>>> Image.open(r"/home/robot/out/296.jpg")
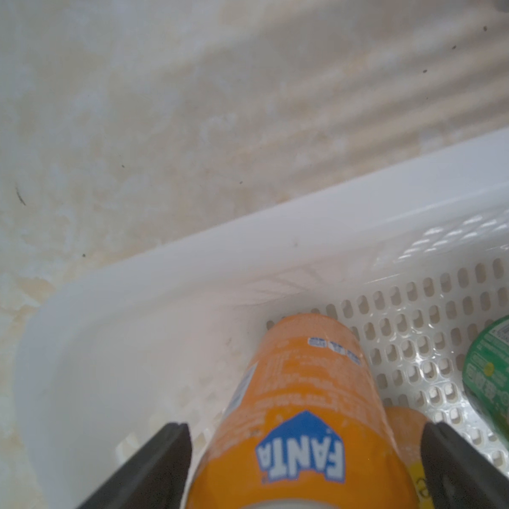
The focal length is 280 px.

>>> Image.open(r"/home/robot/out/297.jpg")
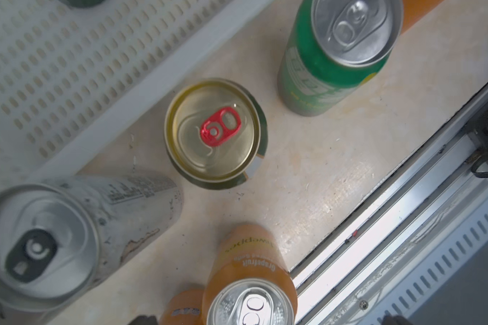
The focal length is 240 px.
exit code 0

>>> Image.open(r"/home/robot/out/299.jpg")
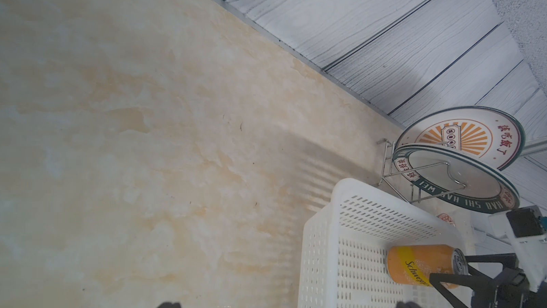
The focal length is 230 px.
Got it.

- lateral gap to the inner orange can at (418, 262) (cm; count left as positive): -22.8
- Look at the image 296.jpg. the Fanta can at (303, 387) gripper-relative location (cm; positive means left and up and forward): (-0.2, +2.0, -0.2)
